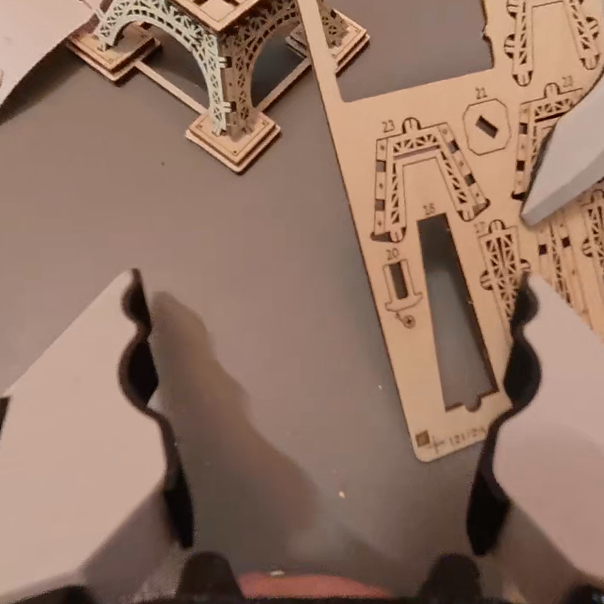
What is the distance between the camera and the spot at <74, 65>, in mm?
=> ~189 mm.
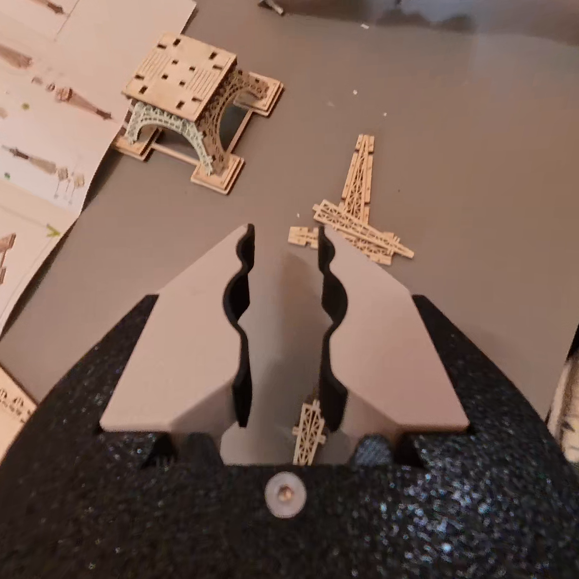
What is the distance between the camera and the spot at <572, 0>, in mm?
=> ~212 mm.
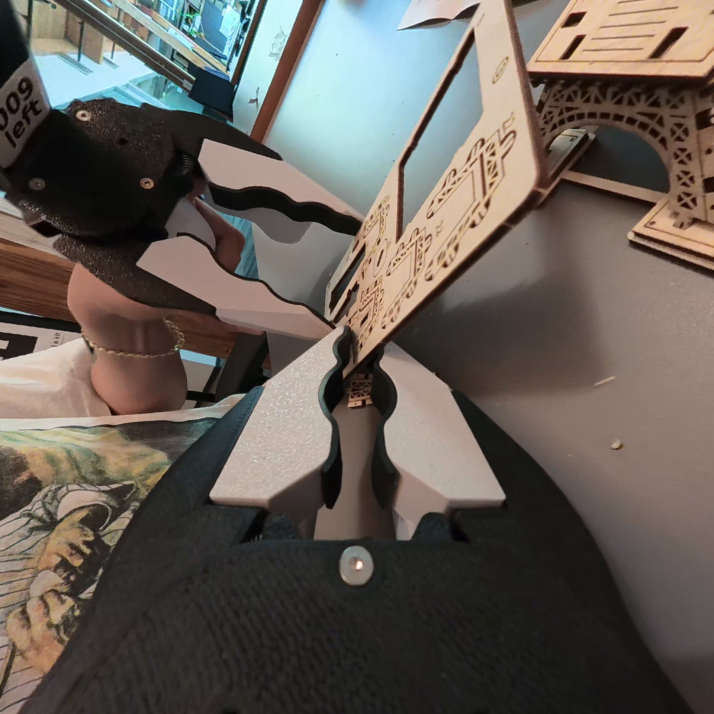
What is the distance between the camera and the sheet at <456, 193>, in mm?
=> ~76 mm.
